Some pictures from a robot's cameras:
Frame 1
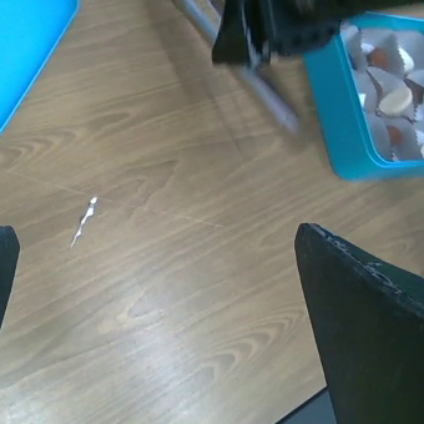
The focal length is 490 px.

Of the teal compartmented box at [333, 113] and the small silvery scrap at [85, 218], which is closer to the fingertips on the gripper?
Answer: The small silvery scrap.
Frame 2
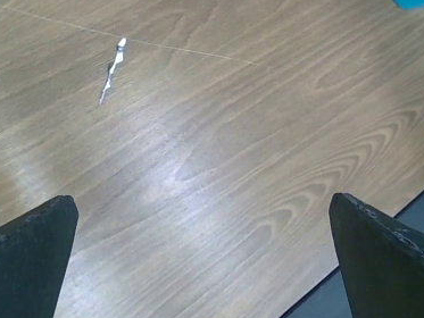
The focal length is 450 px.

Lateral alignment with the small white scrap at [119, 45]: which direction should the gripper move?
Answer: Left.
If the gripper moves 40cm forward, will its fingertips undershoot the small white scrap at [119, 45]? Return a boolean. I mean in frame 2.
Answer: False
